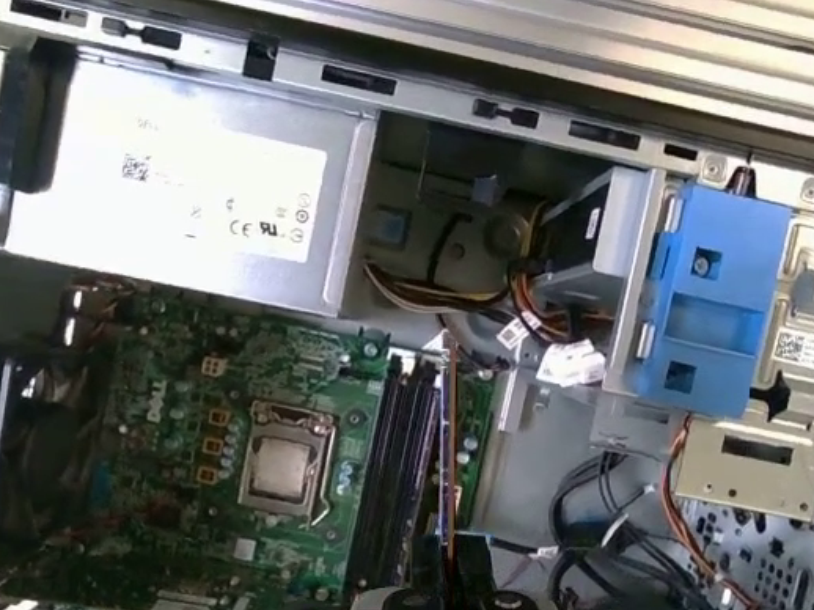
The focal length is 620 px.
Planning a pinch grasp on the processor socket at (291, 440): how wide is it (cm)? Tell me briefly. The processor socket at (291, 440) measures 4.9 centimeters across.
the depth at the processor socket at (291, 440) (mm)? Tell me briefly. The processor socket at (291, 440) has a depth from the camera of 380 millimeters.
